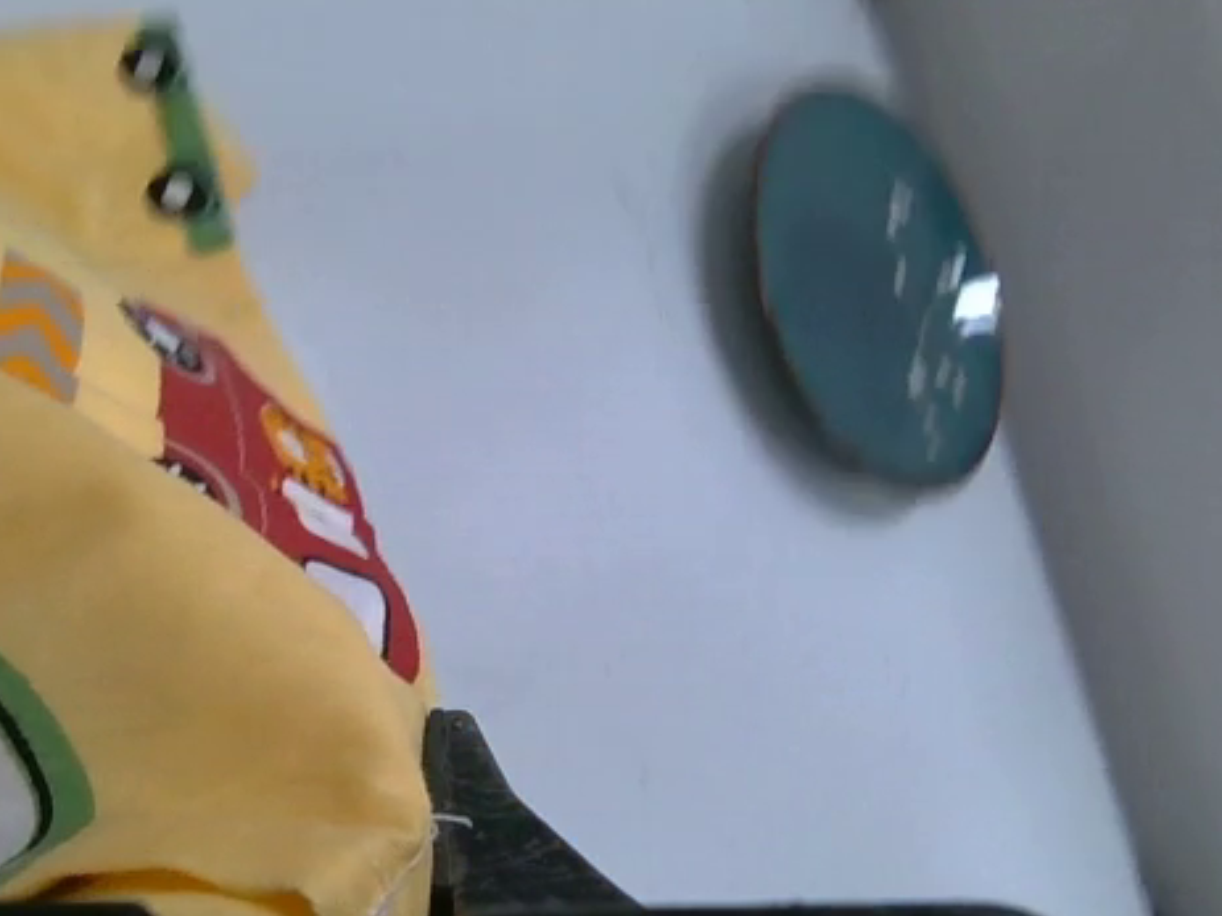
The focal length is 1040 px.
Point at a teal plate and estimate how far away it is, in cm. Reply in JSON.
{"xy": [882, 296], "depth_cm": 52.9}
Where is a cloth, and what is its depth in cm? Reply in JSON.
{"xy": [9, 600], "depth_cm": 15.6}
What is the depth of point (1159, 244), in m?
0.580
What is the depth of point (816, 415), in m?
0.494
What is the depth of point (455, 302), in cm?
37.1
